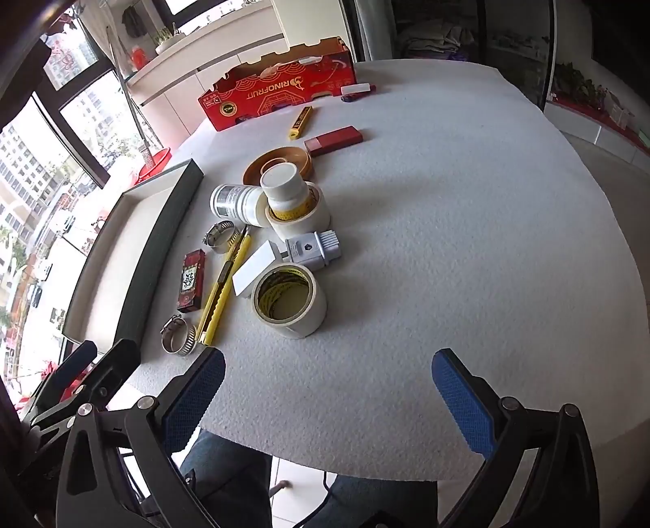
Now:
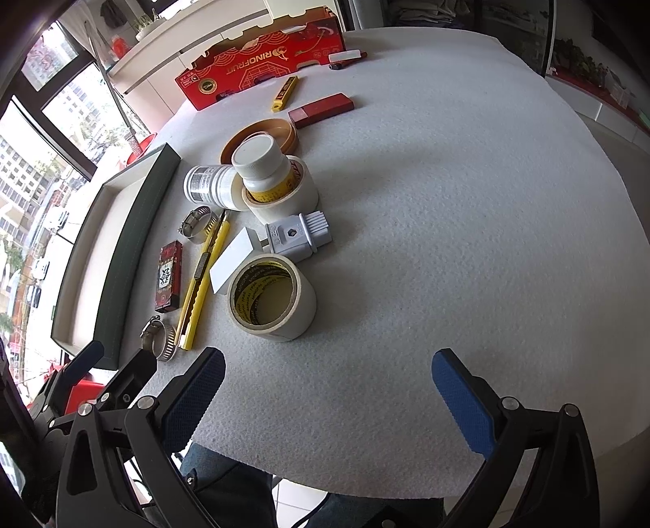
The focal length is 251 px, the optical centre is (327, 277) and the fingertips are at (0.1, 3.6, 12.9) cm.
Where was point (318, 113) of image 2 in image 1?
[331, 144]
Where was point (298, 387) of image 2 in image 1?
[308, 377]
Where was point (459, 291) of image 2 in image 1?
[448, 299]
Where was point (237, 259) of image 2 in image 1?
[260, 267]
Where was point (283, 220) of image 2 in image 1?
[301, 236]
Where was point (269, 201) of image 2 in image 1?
[289, 219]
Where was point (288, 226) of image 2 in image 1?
[305, 241]
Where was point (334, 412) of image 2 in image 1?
[339, 399]
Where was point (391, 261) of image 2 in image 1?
[391, 273]
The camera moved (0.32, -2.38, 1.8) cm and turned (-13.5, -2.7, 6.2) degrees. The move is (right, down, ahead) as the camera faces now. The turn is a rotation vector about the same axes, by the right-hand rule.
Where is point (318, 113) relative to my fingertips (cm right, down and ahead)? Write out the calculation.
In image 1: (331, 144)
Lens distortion: too large to triangulate
Estimated depth ≈ 22.4 cm
Right of the camera ≈ -1.0 cm
Down from the camera ≈ -17.4 cm
Offset = (right, down, depth) - fingertips = (-1.0, -17.4, 22.4) - (0.1, 3.6, 12.9) = (-1.1, -21.0, 9.5) cm
Between the fingers? no
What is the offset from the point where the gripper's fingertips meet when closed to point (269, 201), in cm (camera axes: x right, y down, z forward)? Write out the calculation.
In image 1: (289, 219)
Lens distortion: too large to triangulate
Estimated depth ≈ 16.6 cm
Right of the camera ≈ -4.1 cm
Down from the camera ≈ -5.3 cm
Offset = (right, down, depth) - fingertips = (-4.1, -5.3, 16.6) - (0.1, 3.6, 12.9) = (-4.2, -8.9, 3.7) cm
Between the fingers? no
